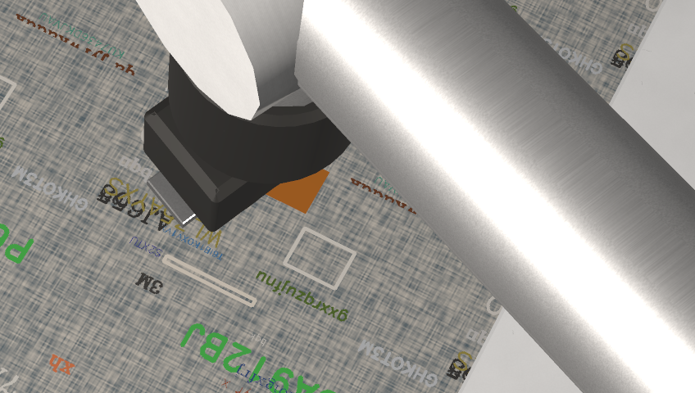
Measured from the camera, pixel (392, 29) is 601 mm away.
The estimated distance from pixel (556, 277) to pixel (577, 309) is 10 mm.
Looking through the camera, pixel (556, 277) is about 573 mm away.
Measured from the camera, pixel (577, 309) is 570 mm away.
